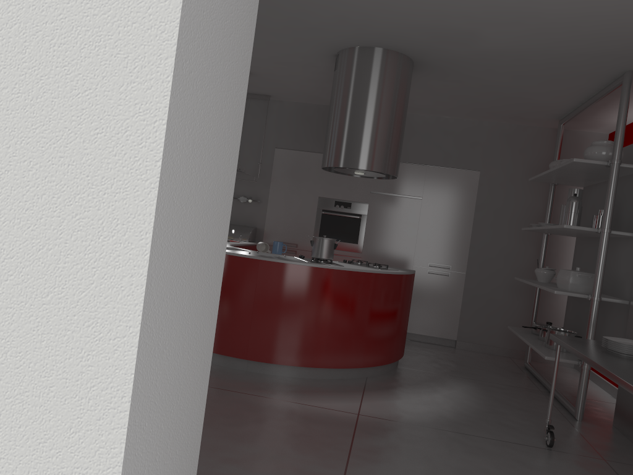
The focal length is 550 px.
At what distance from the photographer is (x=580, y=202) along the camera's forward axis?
4.36 meters

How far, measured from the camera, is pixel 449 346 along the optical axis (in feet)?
20.7

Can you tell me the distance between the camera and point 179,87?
27.1 inches

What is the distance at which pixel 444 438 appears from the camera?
331cm

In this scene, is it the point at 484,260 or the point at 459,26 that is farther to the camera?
the point at 484,260

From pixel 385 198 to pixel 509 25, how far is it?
3039 millimetres

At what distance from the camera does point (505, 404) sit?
4.23m

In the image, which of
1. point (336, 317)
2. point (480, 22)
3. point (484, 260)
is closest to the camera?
point (480, 22)

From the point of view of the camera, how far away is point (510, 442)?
134 inches

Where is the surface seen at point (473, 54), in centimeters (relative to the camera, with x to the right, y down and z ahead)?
(118, -137, 412)

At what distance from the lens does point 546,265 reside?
20.0ft

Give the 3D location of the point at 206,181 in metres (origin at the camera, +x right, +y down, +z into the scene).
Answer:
(-0.17, -0.08, 0.82)

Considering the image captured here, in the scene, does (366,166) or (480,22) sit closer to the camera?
(480,22)

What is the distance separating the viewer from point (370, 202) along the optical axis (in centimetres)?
640

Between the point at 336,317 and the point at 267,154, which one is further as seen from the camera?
the point at 267,154

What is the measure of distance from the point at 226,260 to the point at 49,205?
11.6 feet

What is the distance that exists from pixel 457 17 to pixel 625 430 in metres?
3.04

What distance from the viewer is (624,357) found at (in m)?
2.98

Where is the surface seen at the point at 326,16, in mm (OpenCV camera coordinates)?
(66, -1516, 3760)

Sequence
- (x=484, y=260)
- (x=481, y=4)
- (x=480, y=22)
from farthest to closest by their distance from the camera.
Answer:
(x=484, y=260) → (x=480, y=22) → (x=481, y=4)

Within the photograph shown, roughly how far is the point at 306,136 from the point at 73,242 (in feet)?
19.5

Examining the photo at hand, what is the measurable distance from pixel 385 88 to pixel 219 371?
250 cm

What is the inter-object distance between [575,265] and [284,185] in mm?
3299
